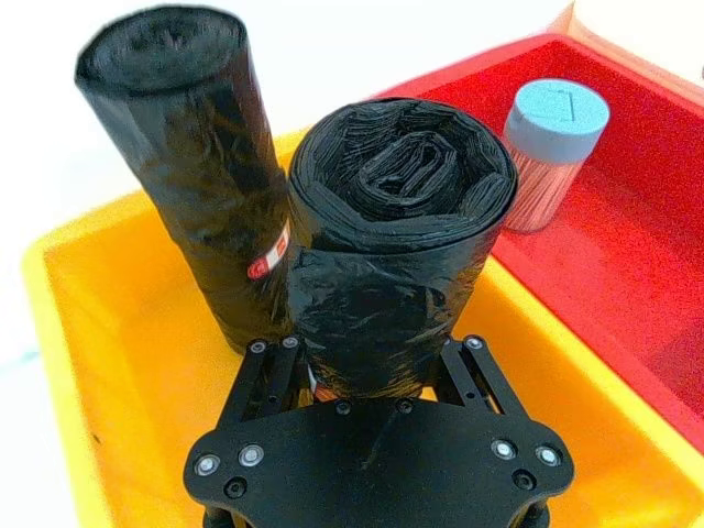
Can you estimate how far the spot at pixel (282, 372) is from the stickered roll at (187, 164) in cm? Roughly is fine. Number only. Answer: 7
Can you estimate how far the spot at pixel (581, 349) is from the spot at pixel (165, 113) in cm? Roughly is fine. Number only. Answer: 17
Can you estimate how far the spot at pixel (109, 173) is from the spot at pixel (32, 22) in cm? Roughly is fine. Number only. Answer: 7
